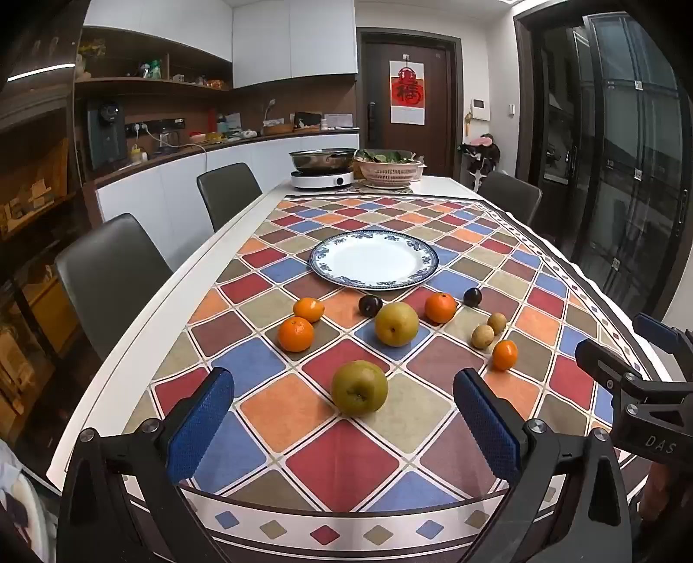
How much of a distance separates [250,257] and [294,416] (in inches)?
13.81

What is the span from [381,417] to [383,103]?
263.9 cm

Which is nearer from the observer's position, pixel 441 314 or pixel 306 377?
pixel 306 377

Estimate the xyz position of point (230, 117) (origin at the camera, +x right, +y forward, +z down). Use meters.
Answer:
(-1.046, 1.906, -1.643)

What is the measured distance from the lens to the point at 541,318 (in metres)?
0.31

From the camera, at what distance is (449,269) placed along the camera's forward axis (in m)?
0.43

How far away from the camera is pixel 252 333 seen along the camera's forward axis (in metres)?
0.32

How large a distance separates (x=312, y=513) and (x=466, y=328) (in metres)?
0.27

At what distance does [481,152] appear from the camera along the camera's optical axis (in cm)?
182.0

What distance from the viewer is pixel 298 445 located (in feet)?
0.64

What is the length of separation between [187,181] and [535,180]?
2388 millimetres

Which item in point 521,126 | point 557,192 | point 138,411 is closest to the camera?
point 138,411

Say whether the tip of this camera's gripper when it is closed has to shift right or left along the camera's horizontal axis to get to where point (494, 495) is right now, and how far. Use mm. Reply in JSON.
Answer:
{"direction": "right", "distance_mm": 121}

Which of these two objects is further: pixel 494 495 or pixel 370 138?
pixel 370 138

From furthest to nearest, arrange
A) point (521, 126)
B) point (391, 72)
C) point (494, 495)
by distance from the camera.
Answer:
point (391, 72), point (521, 126), point (494, 495)

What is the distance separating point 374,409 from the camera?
8.09 inches

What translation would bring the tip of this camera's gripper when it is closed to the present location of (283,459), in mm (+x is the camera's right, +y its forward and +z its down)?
(-49, 54, 101)

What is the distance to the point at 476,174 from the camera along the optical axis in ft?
6.40

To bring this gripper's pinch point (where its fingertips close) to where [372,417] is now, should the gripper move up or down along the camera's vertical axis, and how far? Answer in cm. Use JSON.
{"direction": "down", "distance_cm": 7.5}

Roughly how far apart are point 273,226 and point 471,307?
1.617 feet

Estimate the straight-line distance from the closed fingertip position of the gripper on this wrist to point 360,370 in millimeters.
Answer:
83

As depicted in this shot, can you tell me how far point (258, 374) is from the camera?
0.857 ft

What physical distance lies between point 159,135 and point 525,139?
2573 millimetres

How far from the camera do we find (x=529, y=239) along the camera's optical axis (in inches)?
22.00

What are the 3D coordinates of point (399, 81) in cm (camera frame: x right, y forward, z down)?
(52.6, 187.1, -199.8)

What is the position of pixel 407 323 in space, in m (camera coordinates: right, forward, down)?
(0.065, 0.266, 0.030)

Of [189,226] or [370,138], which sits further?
[370,138]
